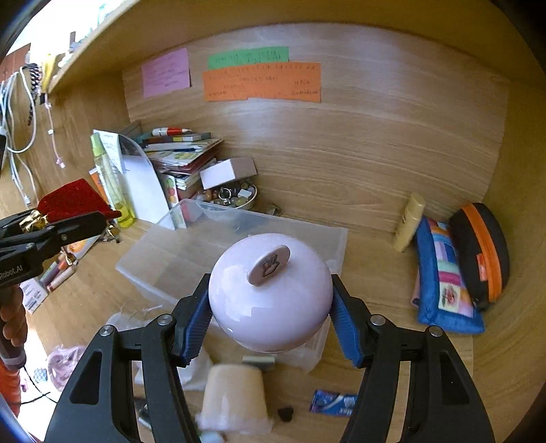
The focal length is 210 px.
### checking depth order, the white box at (238, 168) or the white round lid nearer the camera?
the white round lid

### For my lab report, what is the width of the white box at (238, 168)?
35mm

### Between the white round lid at (270, 286) and the white box at (238, 168), what's the distance?
279mm

